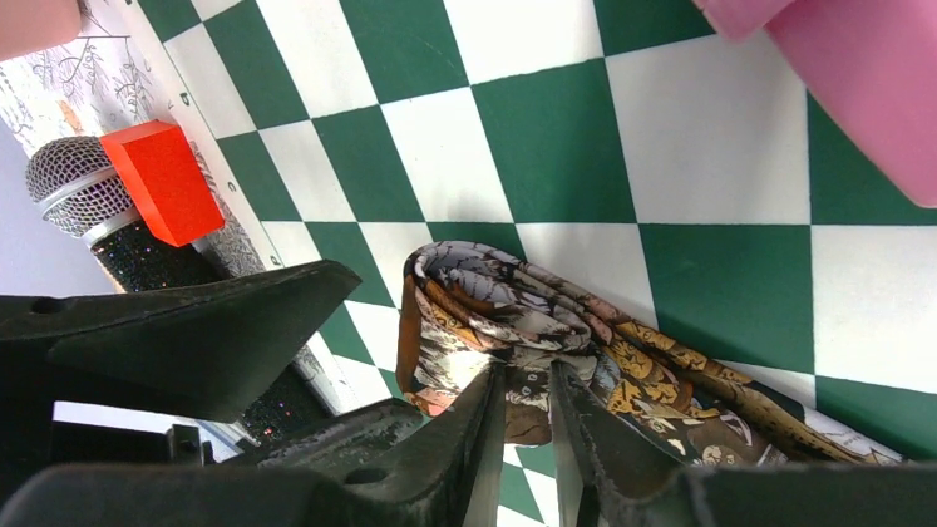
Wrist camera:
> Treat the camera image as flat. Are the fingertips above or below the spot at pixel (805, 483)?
above
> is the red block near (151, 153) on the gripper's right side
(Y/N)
N
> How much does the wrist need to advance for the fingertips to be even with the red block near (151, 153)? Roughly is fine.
5 in
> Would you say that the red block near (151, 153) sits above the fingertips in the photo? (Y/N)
Y
